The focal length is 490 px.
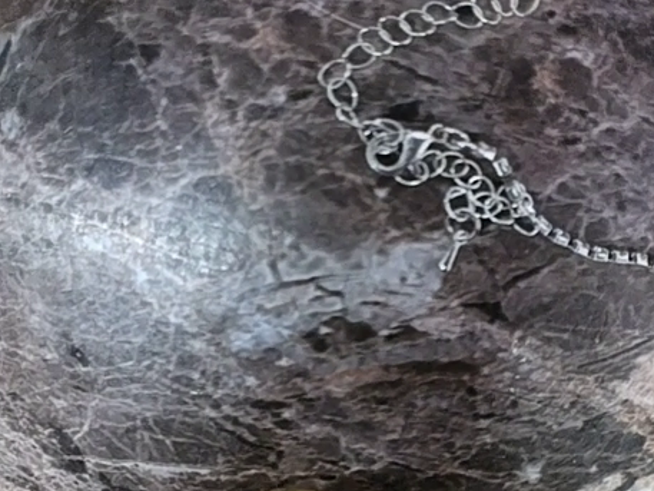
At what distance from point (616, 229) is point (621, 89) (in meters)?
0.022

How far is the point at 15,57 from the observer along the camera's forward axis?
68 millimetres

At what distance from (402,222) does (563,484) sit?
2.62 inches

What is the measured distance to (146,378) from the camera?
85 millimetres

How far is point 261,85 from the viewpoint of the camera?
0.221ft

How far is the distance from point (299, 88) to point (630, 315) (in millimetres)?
66

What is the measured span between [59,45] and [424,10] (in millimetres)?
57

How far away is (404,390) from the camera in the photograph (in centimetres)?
8.1

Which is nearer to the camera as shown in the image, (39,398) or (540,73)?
(540,73)

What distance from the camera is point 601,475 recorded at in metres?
0.084

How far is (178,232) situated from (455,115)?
0.046 meters

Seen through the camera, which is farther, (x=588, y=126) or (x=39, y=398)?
(x=39, y=398)

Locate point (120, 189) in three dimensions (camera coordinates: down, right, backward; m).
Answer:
(-0.009, -0.033, -0.074)

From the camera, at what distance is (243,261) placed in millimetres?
76

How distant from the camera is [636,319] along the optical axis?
73 mm

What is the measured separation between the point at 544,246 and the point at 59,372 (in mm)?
93

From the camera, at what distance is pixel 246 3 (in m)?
0.064

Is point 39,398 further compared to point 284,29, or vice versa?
point 39,398

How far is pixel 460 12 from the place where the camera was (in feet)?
0.203

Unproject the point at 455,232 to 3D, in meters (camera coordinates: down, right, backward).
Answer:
(-0.002, 0.019, -0.071)

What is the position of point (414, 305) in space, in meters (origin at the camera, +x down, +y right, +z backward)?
(0.009, 0.014, -0.076)
